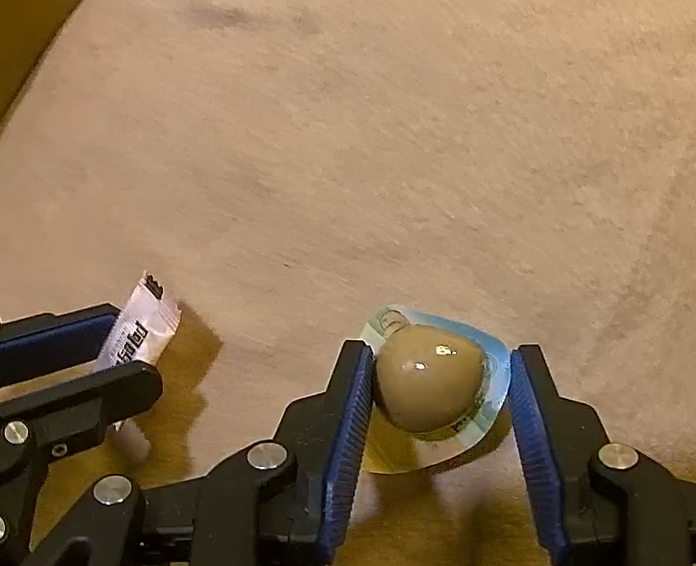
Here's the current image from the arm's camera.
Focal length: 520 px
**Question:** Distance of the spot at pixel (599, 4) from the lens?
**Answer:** Roughly 12.9 centimetres

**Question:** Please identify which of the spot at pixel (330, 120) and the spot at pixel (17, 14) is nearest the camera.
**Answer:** The spot at pixel (330, 120)

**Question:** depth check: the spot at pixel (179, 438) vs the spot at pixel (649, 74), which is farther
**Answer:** The spot at pixel (179, 438)

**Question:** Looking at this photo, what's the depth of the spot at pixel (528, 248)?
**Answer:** Roughly 12.5 centimetres

